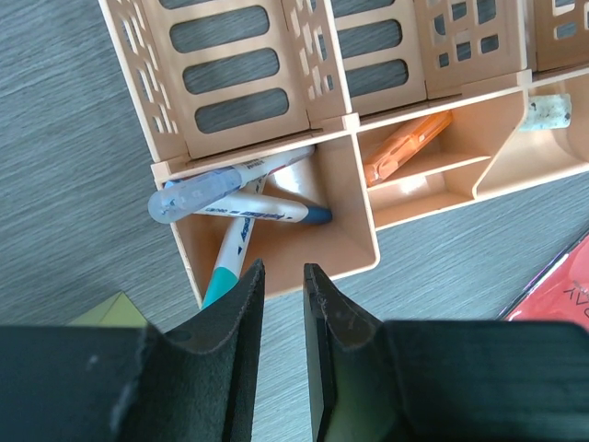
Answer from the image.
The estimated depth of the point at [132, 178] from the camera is 225 mm.
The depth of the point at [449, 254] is 271 mm.
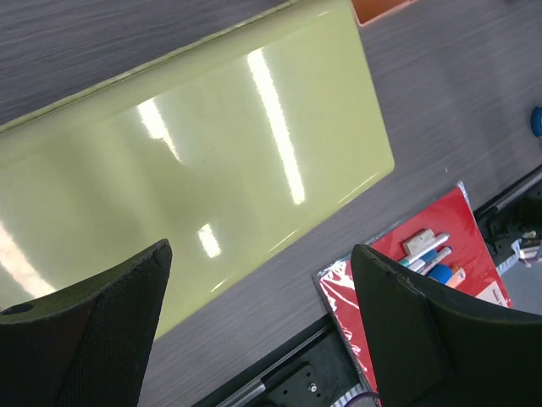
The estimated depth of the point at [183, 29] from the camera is 376 mm.
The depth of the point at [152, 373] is 391 mm.
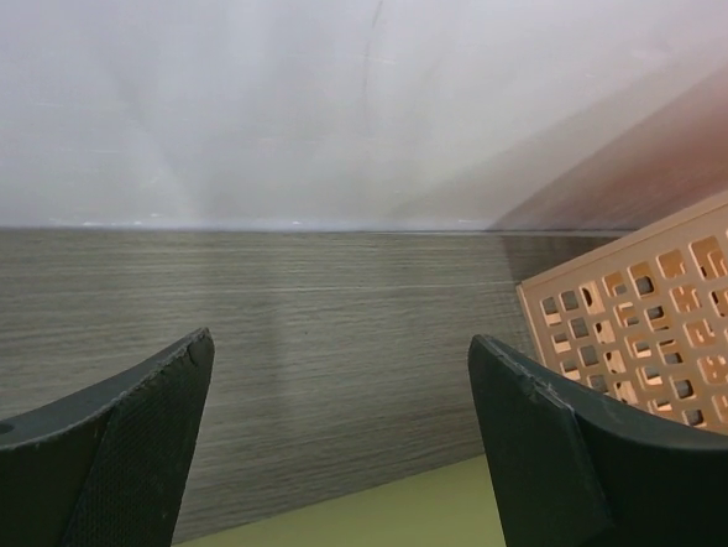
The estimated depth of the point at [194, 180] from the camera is 265 mm.
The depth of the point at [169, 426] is 109 mm.
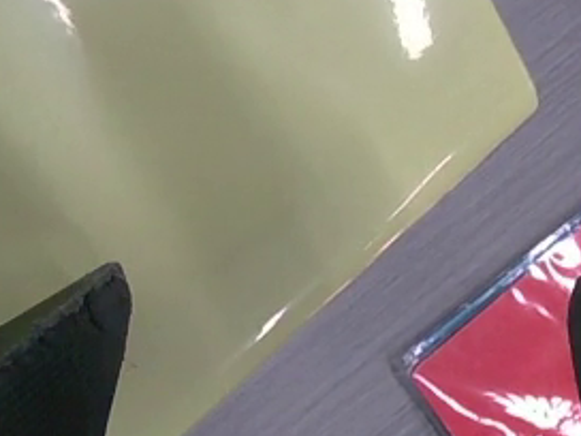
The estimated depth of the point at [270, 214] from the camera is 176 mm.
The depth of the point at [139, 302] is 168 mm.
